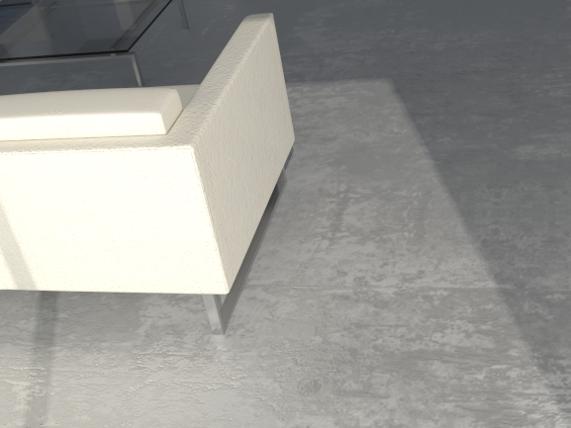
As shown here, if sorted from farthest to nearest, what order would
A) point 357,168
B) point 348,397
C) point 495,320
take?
point 357,168, point 495,320, point 348,397

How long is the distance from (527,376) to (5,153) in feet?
4.47

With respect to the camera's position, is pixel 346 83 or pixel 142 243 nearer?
pixel 142 243

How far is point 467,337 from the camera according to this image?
2.19 meters

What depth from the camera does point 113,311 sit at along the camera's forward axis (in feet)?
8.25

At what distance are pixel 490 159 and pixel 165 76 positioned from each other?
1.62 metres

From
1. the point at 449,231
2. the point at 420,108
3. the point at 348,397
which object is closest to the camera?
the point at 348,397

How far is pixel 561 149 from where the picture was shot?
285 centimetres

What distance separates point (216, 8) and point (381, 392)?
114 inches

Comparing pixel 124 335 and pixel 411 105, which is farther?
pixel 411 105

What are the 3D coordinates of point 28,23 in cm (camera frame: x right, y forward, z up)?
(-123, 421, 91)

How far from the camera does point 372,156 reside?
3.01 meters

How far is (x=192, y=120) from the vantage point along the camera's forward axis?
6.95 ft

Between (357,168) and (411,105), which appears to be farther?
(411,105)

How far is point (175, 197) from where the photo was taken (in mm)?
2094

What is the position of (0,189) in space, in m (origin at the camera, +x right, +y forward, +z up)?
(-0.72, 2.21, 0.06)

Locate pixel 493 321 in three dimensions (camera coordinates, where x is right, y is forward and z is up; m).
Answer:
(0.53, 2.22, -0.27)

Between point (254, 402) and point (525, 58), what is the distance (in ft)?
6.46

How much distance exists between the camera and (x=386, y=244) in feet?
8.44

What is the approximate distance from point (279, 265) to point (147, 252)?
49 centimetres

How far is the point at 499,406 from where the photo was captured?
199cm

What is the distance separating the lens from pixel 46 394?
2.26 metres

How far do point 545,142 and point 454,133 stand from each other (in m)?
0.31
